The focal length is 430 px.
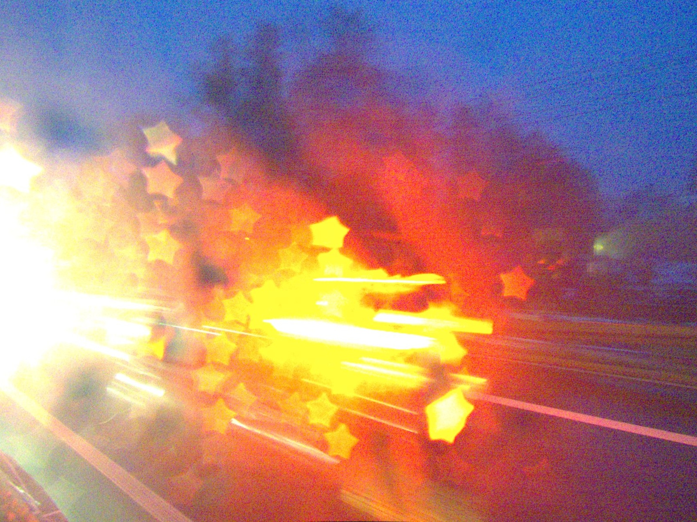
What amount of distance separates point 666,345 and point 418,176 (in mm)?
21418

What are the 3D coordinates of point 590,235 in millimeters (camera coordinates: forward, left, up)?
(52471, -29796, 2982)

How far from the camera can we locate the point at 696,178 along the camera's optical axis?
7018 centimetres

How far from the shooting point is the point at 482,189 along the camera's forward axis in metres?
22.7

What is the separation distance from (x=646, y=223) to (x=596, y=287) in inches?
484

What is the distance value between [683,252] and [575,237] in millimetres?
35172

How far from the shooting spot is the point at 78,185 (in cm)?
8000

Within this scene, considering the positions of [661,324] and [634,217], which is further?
[634,217]

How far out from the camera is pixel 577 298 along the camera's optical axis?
6251cm

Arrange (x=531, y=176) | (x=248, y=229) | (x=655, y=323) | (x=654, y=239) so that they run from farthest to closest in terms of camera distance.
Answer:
(x=654, y=239), (x=248, y=229), (x=531, y=176), (x=655, y=323)

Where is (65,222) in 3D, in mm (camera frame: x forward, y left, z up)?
(78742, 50248, 6651)

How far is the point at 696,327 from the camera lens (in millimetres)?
5866

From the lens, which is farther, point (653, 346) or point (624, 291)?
point (624, 291)

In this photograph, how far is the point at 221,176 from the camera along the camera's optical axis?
1531 inches

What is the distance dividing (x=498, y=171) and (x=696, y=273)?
68886 millimetres

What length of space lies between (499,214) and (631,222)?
56.6 metres

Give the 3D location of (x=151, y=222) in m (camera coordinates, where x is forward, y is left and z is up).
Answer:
(51.48, 22.96, 4.42)

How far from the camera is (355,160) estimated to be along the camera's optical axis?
2223 mm

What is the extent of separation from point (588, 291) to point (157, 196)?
64.6 meters

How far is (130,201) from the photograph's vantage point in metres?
50.4

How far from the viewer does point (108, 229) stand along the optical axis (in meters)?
52.5

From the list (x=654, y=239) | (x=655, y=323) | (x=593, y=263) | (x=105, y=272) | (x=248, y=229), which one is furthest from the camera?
(x=654, y=239)
